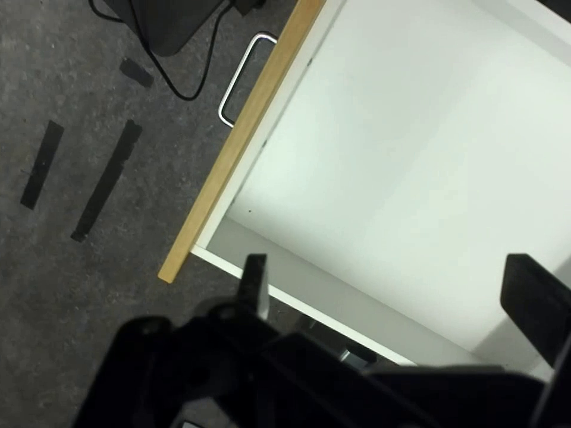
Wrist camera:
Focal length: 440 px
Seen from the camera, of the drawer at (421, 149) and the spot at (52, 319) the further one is the spot at (52, 319).
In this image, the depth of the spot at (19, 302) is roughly 165.4 cm.
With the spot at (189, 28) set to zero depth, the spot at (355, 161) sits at 8.3 cm.
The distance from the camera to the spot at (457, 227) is 56.9 cm.
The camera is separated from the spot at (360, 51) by 49.8 cm.
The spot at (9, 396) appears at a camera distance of 193.2 cm.
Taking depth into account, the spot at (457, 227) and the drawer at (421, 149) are 11.9 cm apart.
